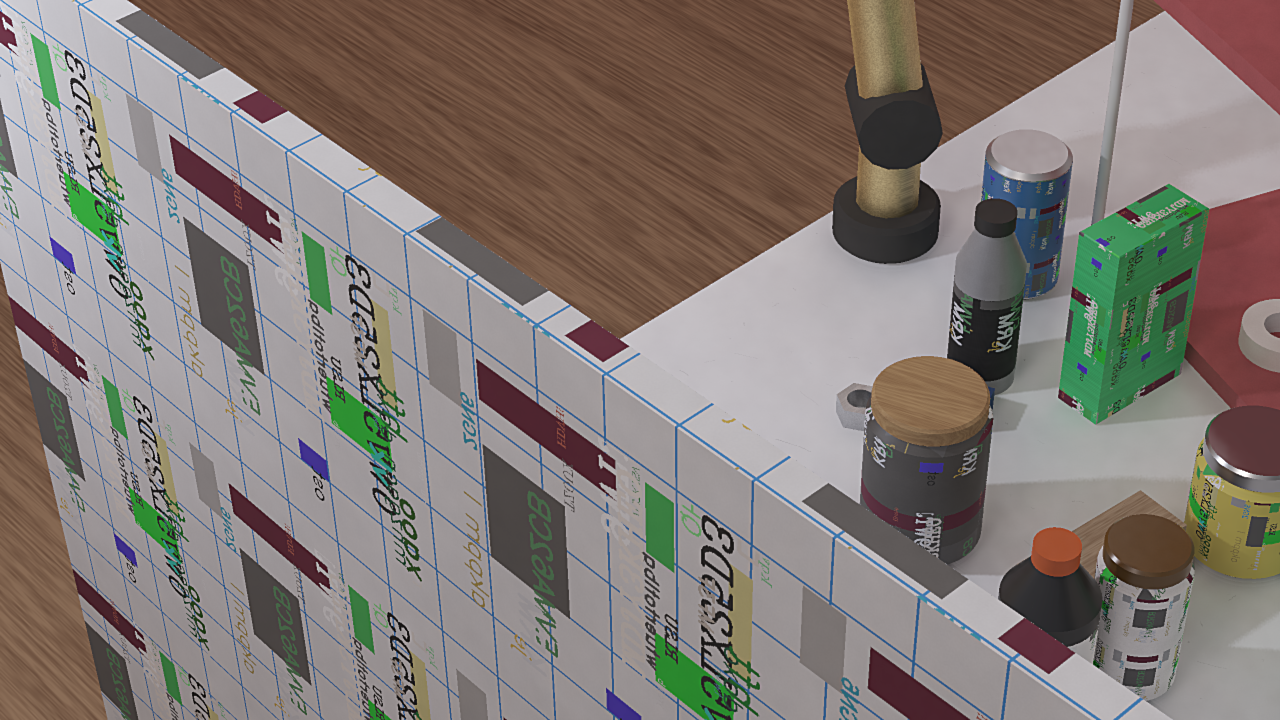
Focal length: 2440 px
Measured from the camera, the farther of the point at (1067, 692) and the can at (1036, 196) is the can at (1036, 196).
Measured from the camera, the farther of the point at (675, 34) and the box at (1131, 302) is the point at (675, 34).
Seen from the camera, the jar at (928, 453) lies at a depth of 1.6 meters.
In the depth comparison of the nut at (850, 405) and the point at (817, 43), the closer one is the nut at (850, 405).
